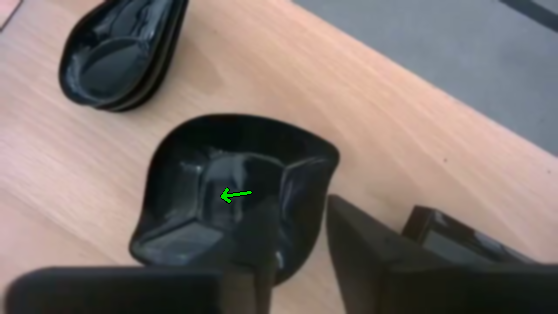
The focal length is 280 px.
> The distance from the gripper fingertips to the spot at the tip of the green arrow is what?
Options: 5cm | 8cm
5cm
